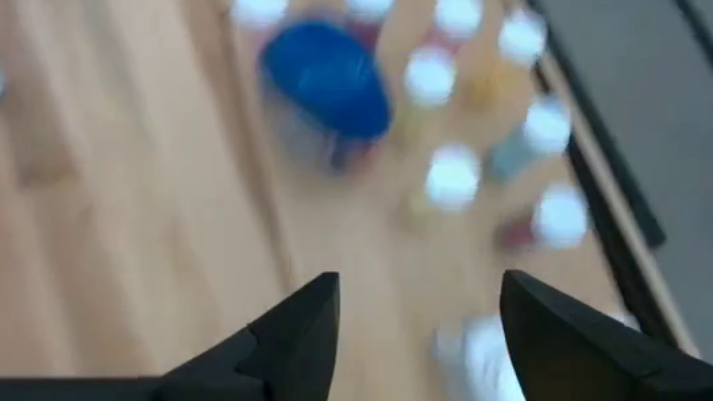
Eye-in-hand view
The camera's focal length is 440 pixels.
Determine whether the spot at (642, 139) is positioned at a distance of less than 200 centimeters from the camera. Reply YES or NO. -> YES
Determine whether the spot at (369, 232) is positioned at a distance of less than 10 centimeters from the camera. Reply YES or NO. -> NO
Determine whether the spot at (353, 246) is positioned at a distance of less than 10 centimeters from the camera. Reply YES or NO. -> NO
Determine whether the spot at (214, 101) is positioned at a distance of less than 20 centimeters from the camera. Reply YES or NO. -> NO
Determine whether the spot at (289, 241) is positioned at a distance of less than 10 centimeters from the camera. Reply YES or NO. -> NO
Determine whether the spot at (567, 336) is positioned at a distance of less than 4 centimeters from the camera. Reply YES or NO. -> NO
